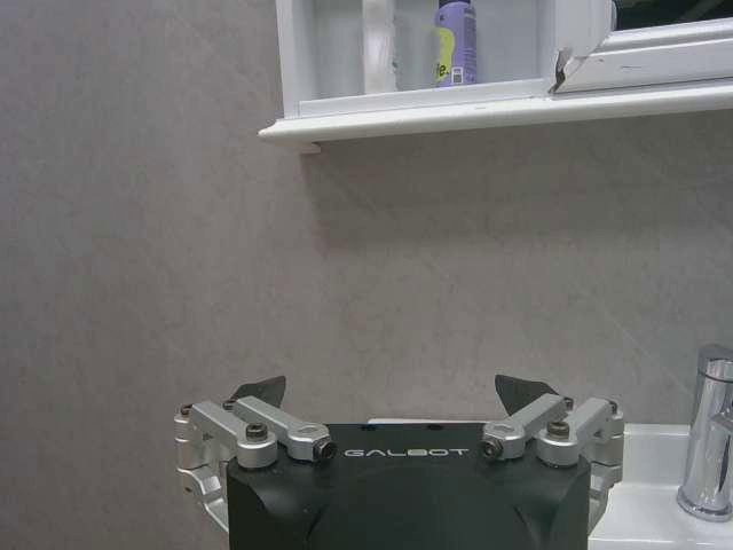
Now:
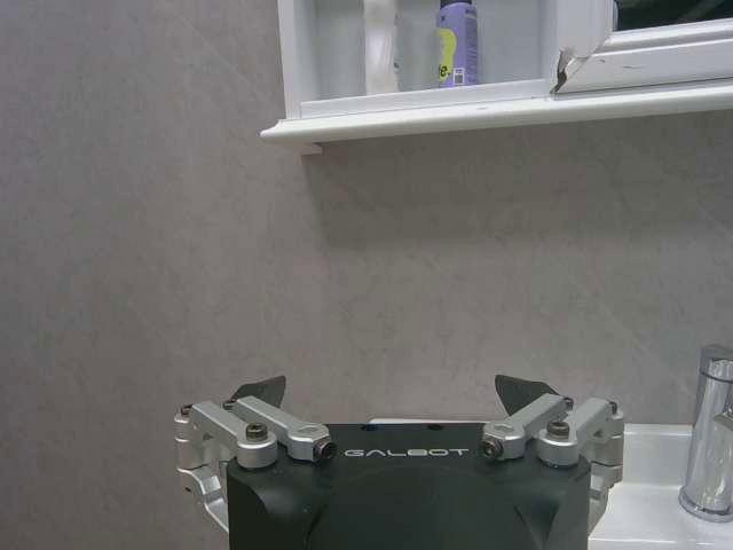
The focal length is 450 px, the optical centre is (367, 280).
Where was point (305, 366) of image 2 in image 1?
[303, 366]
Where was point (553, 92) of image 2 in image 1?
[552, 91]
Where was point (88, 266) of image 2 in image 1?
[87, 266]
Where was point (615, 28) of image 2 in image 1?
[614, 27]
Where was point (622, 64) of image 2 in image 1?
[621, 64]
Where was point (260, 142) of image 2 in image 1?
[259, 142]
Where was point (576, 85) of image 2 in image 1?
[575, 84]
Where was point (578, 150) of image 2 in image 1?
[577, 150]
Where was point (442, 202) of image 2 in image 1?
[441, 202]
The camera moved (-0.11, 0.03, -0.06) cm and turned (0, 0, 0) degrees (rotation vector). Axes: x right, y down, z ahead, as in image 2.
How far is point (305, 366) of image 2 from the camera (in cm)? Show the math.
In image 1: (303, 366)
Lens distortion: small
With the camera's turn undone = (303, 366) rotated by (0, 0, 0) degrees = (303, 366)
Disparity in x = 303 − 305 = -2 px, too small to triangulate
Depth by eye ≈ 62.7 cm
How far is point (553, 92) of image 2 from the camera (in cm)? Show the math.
In image 1: (552, 91)
Lens distortion: small
With the camera's turn undone = (552, 91) rotated by (0, 0, 0) degrees = (552, 91)
Disparity in x = 552 − 553 = -1 px, too small to triangulate
Depth by eye ≈ 42.0 cm
